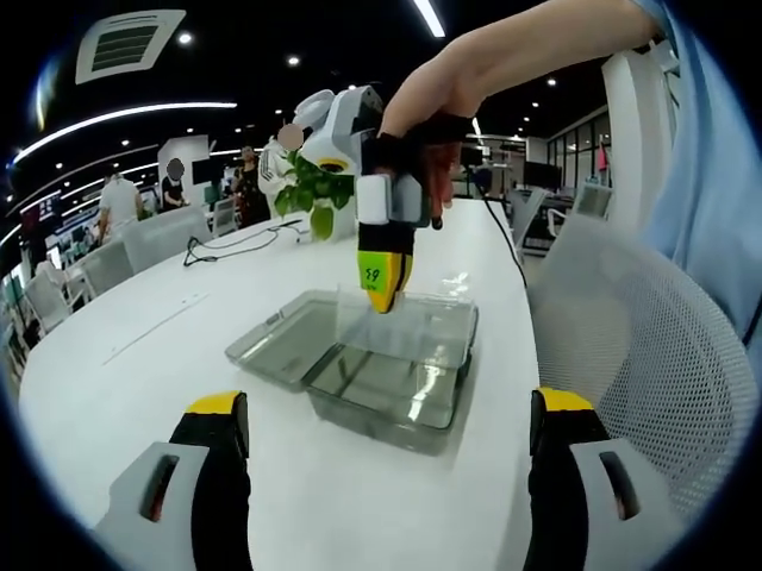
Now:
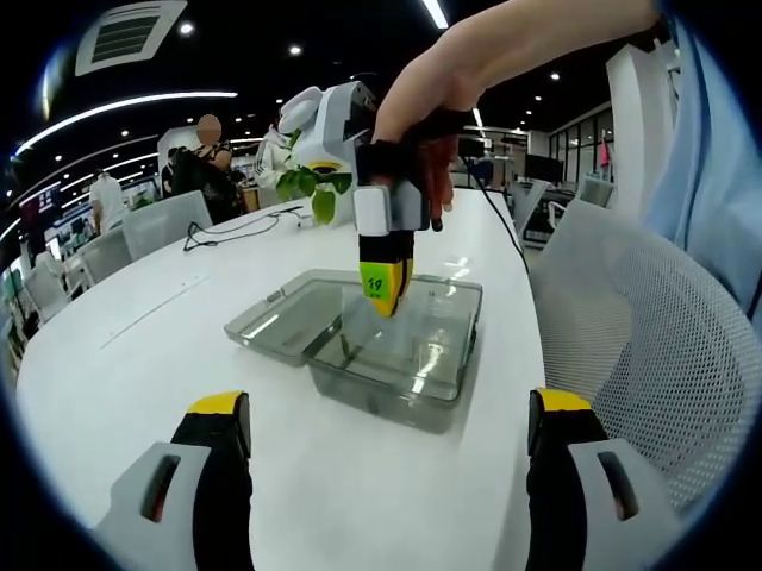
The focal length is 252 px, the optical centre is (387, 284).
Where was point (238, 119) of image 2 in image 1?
[238, 130]
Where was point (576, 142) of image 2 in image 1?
[574, 147]
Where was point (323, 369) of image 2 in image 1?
[321, 396]
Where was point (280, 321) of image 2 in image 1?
[279, 344]
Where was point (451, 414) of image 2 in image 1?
[446, 439]
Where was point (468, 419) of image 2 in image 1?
[462, 441]
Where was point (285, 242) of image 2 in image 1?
[283, 257]
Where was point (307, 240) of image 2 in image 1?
[306, 256]
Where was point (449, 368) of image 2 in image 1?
[445, 389]
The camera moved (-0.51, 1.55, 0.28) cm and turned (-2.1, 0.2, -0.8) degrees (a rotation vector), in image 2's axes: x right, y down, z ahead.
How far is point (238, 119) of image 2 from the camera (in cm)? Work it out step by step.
Same point in image 1: (238, 130)
Lens distortion: too large to triangulate
Depth ≈ 379.7 cm
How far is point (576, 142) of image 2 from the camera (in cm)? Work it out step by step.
Same point in image 1: (574, 147)
Lens distortion: too large to triangulate
Depth ≈ 355.9 cm
